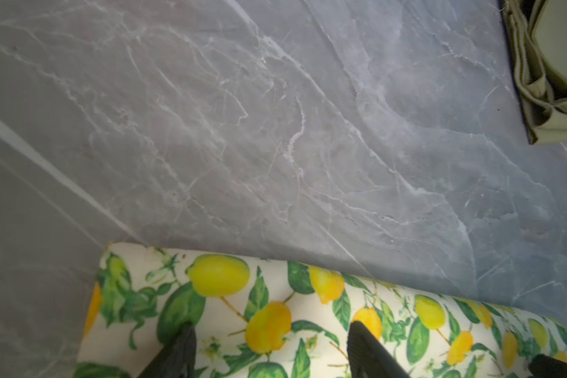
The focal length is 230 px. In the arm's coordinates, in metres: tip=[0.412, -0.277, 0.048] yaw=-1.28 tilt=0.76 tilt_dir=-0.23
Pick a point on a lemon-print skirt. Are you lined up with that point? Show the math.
Lemon-print skirt: at (271, 314)
Going straight down, the gripper lands at: (263, 325)
Offset right in the image ≈ 0.004 m
Offset up in the image ≈ 0.004 m
Image right, in the arm's axes = (cos(yaw), sin(yaw)) = (cos(-1.28), sin(-1.28)) = (0.287, -0.958)
Image up, in the arm's axes = (-sin(yaw), cos(yaw)) = (0.958, 0.287)
Move = offset right · image right + offset up · image up = 0.004 · (0.287, -0.958) + 0.004 · (0.958, 0.287) = (0.005, -0.003) m
Goal = tip + move = (0.412, -0.277) + (0.005, -0.003) = (0.417, -0.280) m
Distance to move = √(0.005² + (-0.003)²) = 0.006 m
Lined up (within 0.02 m)? 0.006 < 0.02, so yes
